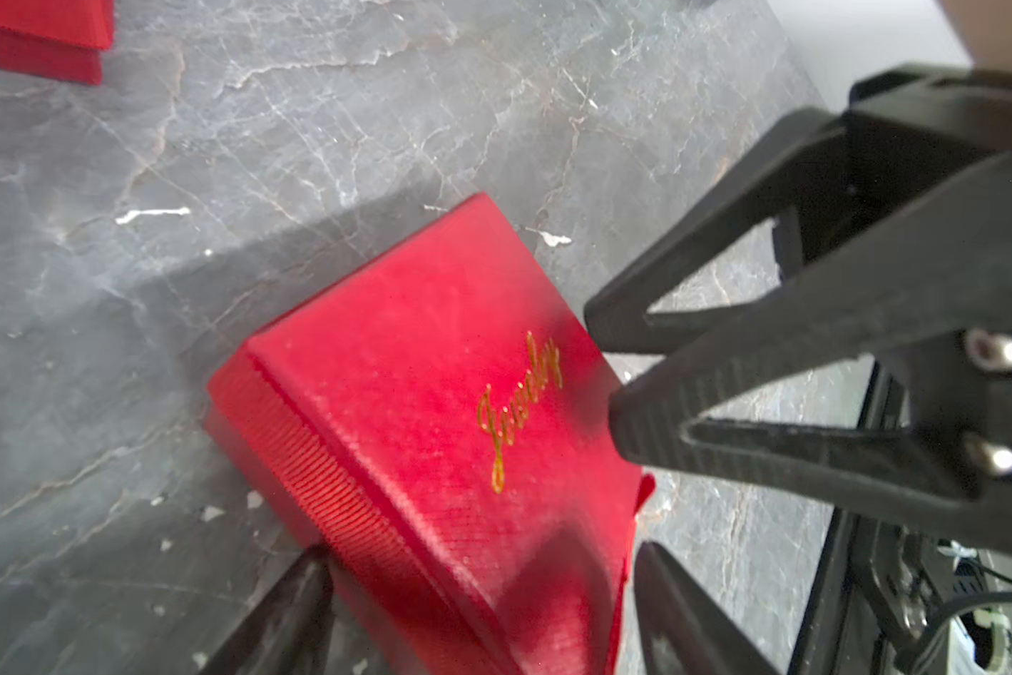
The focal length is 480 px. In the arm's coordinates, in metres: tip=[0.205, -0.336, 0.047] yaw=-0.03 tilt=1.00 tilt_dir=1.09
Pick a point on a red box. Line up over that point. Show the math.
Red box: at (408, 415)
Going straight down, the gripper lands at: (482, 555)
Gap right in the picture ≈ -0.021 m
Gap up in the picture ≈ 0.022 m
Picture right, in the arm's axes = (cos(yaw), sin(yaw)) = (cos(-0.03), sin(-0.03)) = (1.000, -0.030)
Picture up, in the arm's axes = (-sin(yaw), cos(yaw)) = (0.030, 1.000)
Move = gap right * picture right + gap up * picture up = -0.021 * (1.000, -0.030) + 0.022 * (0.030, 1.000) = (-0.020, 0.023) m
New position = tip + move = (0.205, -0.336) + (-0.020, 0.023) = (0.185, -0.313) m
Distance to move = sqrt((-0.020)^2 + 0.023^2) = 0.030 m
Lined up to begin with (within 0.02 m)? 0.030 >= 0.02, so no
